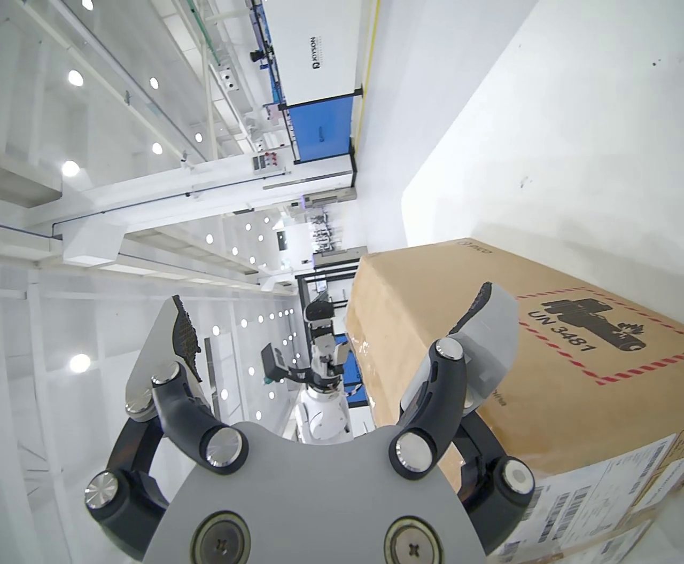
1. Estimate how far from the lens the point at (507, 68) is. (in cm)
23 cm from the camera.
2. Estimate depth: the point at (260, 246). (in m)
6.47 m.
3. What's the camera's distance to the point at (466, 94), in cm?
Roughly 128 cm.
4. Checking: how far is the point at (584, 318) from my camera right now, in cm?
Around 17 cm.
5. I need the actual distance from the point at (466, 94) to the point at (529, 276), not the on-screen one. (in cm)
Around 151 cm, point to point.
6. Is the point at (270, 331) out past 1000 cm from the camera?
no
